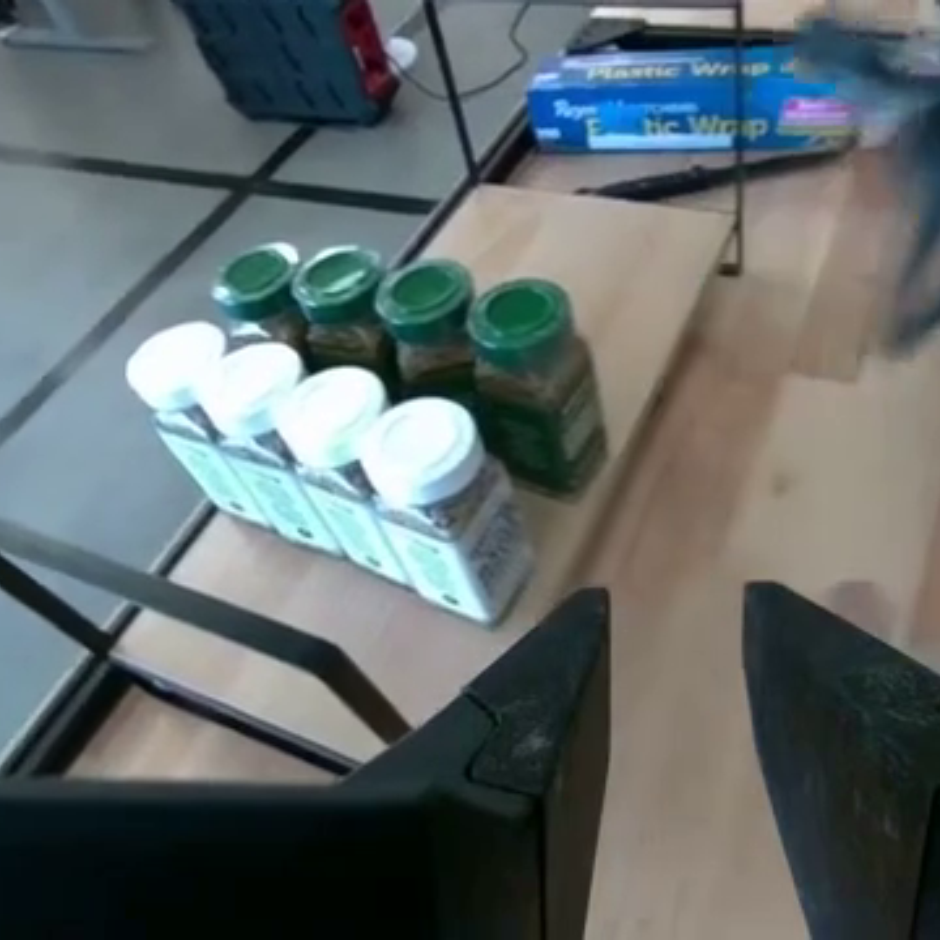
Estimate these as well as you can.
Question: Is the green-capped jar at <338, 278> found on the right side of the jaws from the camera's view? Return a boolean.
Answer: false

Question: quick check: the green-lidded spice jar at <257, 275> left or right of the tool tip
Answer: Left!

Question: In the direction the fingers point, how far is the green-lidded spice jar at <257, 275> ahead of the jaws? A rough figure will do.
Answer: 0.32 m.

